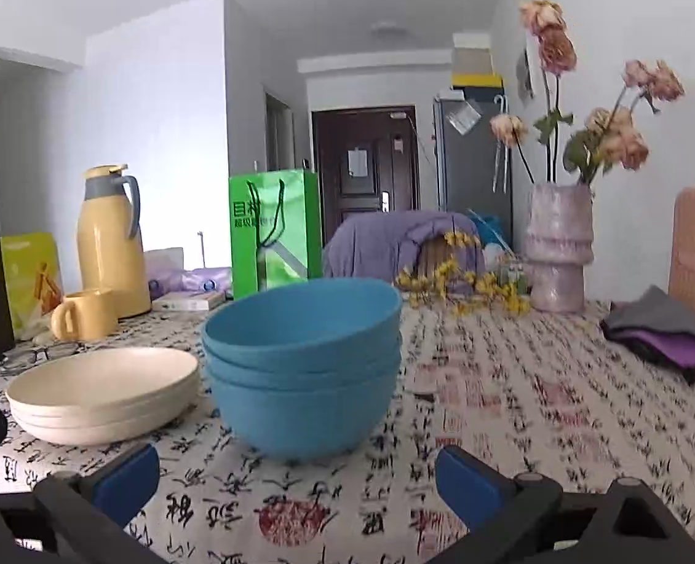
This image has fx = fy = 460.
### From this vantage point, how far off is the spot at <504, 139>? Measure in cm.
84.9 cm

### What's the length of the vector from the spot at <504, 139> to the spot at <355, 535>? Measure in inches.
32.0 in

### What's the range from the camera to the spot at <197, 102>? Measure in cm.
306.8 cm

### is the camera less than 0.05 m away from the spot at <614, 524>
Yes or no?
no

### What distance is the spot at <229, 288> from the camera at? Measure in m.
0.983 m

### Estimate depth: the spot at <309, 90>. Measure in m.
5.130 m

